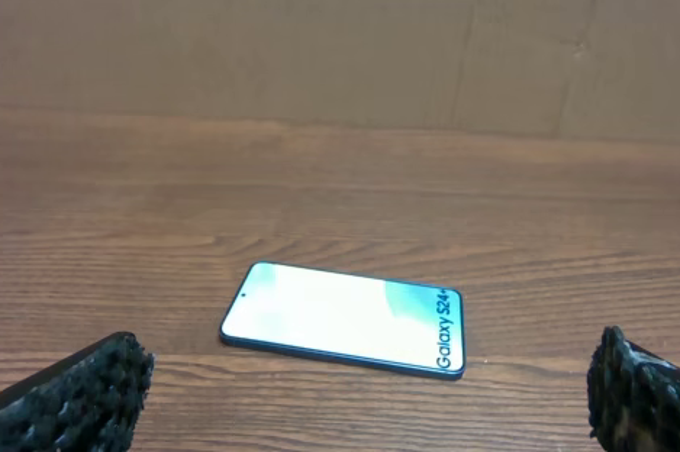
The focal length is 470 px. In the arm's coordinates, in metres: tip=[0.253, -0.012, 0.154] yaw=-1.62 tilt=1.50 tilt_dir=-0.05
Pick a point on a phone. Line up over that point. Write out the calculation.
Phone: pixel (311, 313)
Where the gripper would land: below the image
Offset right in the image ≈ -0.028 m
Offset up in the image ≈ 0.169 m
Image right, in the arm's axes = (cos(yaw), sin(yaw)) = (cos(-1.62), sin(-1.62)) = (-0.049, -0.999)
Image up, in the arm's axes = (-sin(yaw), cos(yaw)) = (0.999, -0.049)
Move = offset right × image right + offset up × image up = -0.028 × (-0.049, -0.999) + 0.169 × (0.999, -0.049) = (0.170, 0.020) m
New position = tip + move = (0.253, -0.012) + (0.170, 0.020) = (0.423, 0.008) m
Length of the move = √(0.170² + 0.020²) = 0.171 m
Already lined up (within 0.02 m)? 0.171 ≥ 0.02, so no
